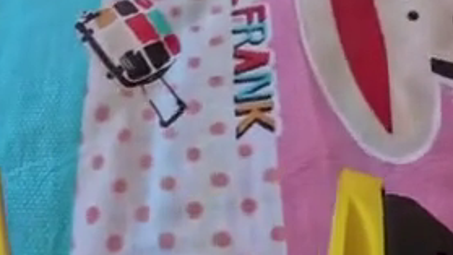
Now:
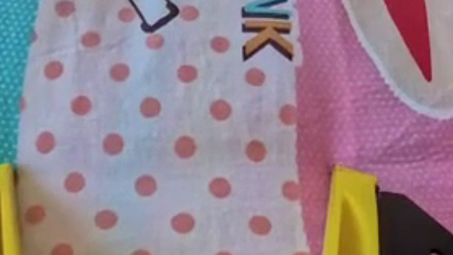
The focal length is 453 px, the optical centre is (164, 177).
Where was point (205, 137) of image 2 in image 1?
[209, 201]
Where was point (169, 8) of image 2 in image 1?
[179, 105]
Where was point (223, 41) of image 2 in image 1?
[220, 125]
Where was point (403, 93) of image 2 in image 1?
[368, 146]
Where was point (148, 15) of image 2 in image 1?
[164, 113]
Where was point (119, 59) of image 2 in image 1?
[144, 149]
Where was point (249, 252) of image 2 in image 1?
out of view
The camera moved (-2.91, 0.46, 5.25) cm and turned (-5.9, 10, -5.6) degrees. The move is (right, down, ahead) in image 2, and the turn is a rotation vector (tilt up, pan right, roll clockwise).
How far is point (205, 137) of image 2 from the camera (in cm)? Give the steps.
Same point in image 1: (209, 201)
Lens distortion: small
Without the rotation = (209, 201) rotated by (5.9, -10, 5.6) degrees = (130, 155)
Disparity in x = 130 - 205 = -75 px
Pixels from centre = 130 - 164 = -34 px
Depth = (focal length × move right - pixels from centre × move ahead) / disparity = (453 × (-2.91) - (-34) × 5.25) / (-75) = (-1318.23 - (-178.5)) / (-75) = -1139.73 / (-75) = 15.2 cm
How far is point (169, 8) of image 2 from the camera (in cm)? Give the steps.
Same point in image 1: (179, 105)
Lens distortion: too large to triangulate
Estimated depth ≈ 16.8 cm
